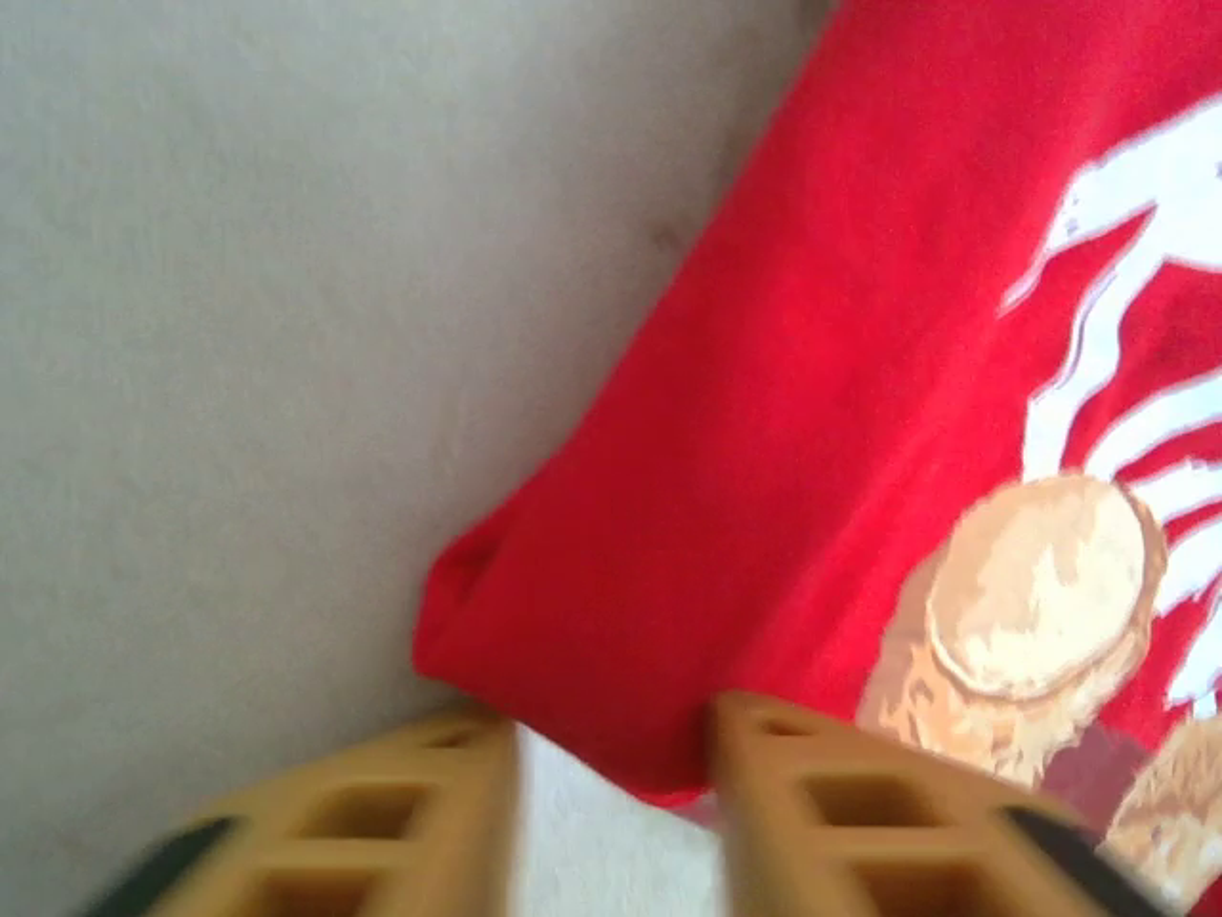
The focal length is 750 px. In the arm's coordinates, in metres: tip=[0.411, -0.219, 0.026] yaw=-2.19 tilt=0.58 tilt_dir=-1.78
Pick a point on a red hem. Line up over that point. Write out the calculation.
Red hem: at (631, 709)
Going straight down, the gripper lands at: (609, 725)
Offset right in the picture ≈ -0.001 m
Offset up in the picture ≈ 0.007 m
Picture right, in the arm's axes = (cos(yaw), sin(yaw)) = (cos(-2.19), sin(-2.19)) = (-0.580, -0.814)
Picture up, in the arm's axes = (-sin(yaw), cos(yaw)) = (0.814, -0.580)
Move = offset right · picture right + offset up · picture up = -0.001 · (-0.580, -0.814) + 0.007 · (0.814, -0.580) = (0.006, -0.003) m
New position = tip + move = (0.411, -0.219) + (0.006, -0.003) = (0.417, -0.222) m
Length of the move = √(0.006² + (-0.003)²) = 0.007 m
Lined up before moving (within 0.02 m)? 0.007 < 0.02, so yes
